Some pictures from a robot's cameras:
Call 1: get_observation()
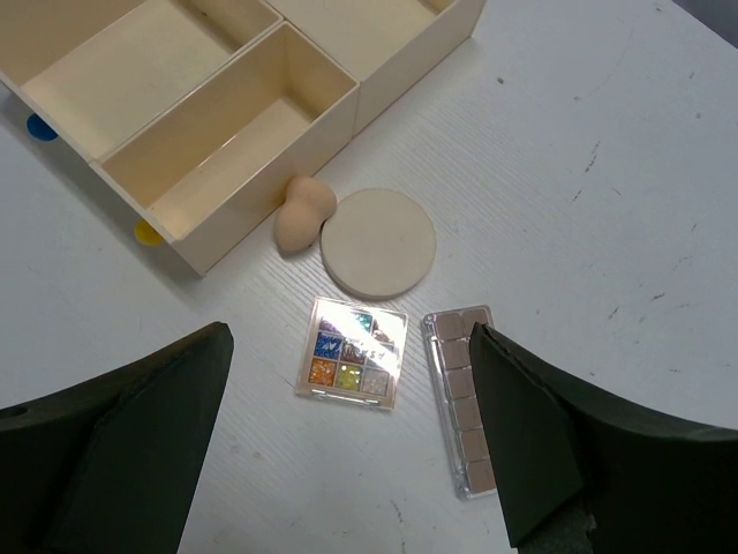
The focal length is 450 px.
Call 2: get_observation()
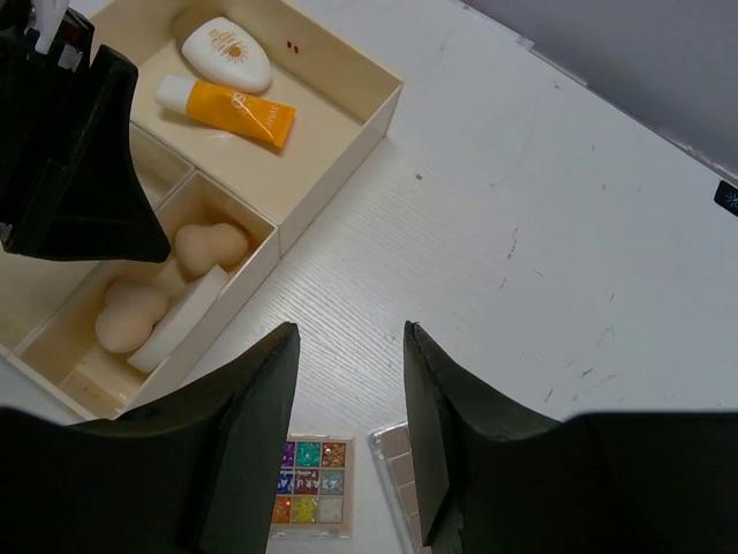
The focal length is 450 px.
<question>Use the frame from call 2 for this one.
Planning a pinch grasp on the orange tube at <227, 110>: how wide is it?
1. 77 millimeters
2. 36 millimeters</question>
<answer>2.</answer>
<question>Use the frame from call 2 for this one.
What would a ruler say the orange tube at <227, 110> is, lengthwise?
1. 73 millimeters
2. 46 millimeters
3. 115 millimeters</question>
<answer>3.</answer>
